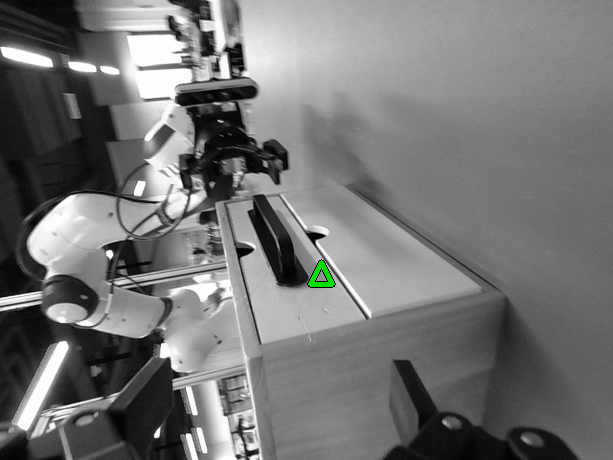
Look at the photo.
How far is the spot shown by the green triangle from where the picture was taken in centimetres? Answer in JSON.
{"answer_cm": 33.1}

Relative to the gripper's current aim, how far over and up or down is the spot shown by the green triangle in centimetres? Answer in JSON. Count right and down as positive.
{"right_cm": 2.3, "down_cm": -0.3}

